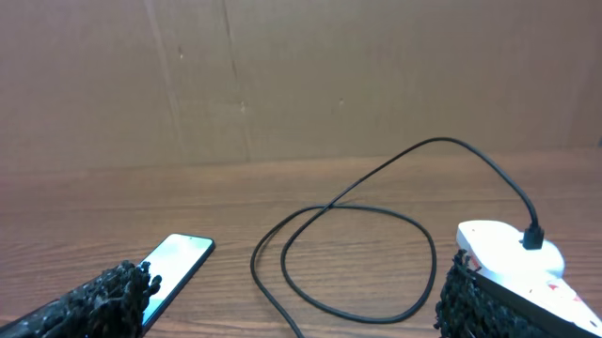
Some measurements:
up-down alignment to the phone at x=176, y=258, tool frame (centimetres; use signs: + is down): 19
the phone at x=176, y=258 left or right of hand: left
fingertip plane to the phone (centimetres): 23
